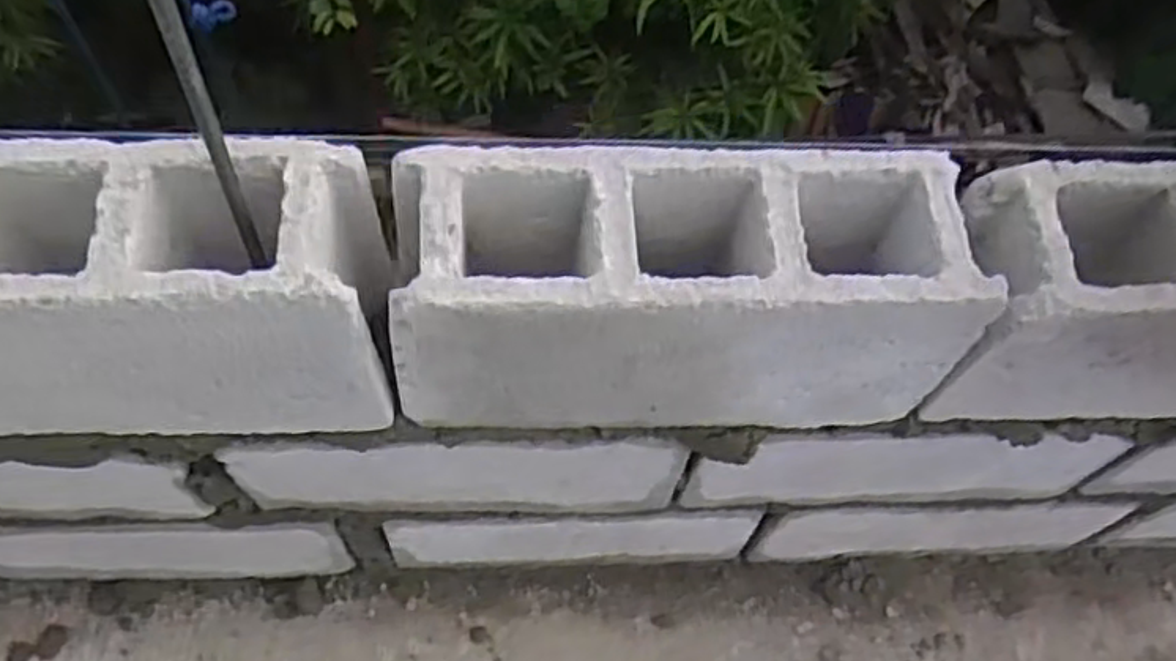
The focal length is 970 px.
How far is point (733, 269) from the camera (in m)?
0.629
